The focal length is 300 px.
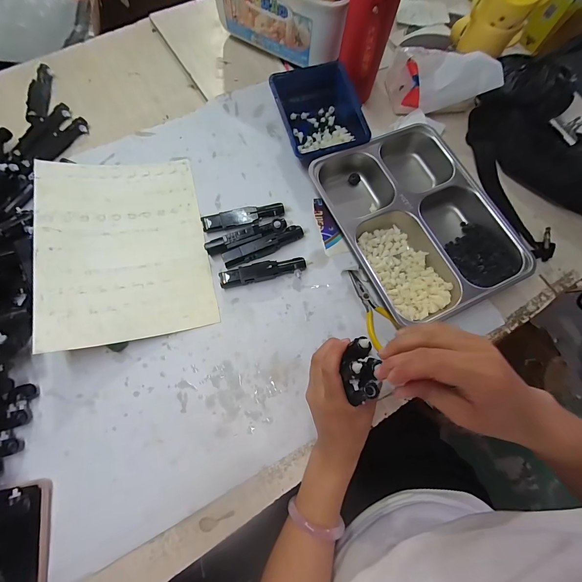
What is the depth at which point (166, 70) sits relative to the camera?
0.534m

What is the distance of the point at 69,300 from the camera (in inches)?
14.63

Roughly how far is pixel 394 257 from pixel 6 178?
21.98 inches

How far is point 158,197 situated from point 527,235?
0.557 meters

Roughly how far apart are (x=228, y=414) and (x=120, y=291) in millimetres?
213

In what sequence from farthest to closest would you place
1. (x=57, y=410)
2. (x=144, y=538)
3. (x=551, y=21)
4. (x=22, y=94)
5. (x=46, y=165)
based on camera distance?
(x=551, y=21) → (x=22, y=94) → (x=46, y=165) → (x=57, y=410) → (x=144, y=538)

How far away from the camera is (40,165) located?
0.420 metres

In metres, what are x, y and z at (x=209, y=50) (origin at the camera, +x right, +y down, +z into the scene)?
(-0.148, -0.437, 0.544)

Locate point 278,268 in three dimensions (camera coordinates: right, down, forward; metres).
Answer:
(-0.018, -0.032, 0.415)

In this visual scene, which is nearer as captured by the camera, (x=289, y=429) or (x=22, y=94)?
(x=289, y=429)

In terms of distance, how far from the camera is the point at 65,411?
37.0 centimetres

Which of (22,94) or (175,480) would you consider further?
(22,94)

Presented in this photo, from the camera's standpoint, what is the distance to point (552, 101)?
463mm

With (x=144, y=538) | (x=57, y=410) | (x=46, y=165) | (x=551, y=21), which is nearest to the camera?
(x=144, y=538)

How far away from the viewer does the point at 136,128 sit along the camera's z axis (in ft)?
1.639

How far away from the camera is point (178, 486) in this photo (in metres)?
0.343

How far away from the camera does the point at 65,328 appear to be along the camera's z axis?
35.7cm

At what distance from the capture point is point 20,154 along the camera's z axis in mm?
454

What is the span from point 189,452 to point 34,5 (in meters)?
0.872

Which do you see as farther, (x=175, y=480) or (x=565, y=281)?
(x=565, y=281)

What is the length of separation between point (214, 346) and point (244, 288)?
9.0 cm

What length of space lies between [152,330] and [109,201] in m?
0.209

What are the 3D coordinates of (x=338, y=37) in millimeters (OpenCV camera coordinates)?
(74, -390, 462)
